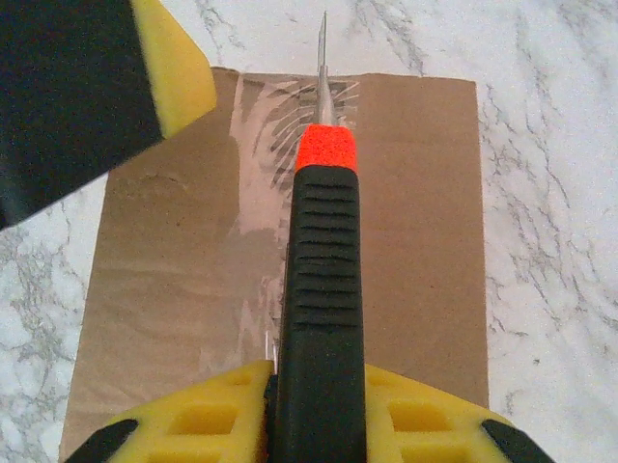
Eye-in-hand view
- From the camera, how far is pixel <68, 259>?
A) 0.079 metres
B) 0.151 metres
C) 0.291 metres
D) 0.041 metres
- C
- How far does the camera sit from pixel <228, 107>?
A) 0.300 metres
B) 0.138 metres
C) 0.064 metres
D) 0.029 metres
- B
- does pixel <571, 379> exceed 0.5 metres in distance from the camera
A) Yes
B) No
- B
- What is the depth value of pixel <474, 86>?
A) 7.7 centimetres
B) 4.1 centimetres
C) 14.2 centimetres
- C
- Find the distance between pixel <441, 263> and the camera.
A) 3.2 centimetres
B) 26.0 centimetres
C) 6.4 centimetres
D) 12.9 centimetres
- D
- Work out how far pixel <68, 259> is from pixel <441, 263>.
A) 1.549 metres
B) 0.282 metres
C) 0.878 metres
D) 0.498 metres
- B
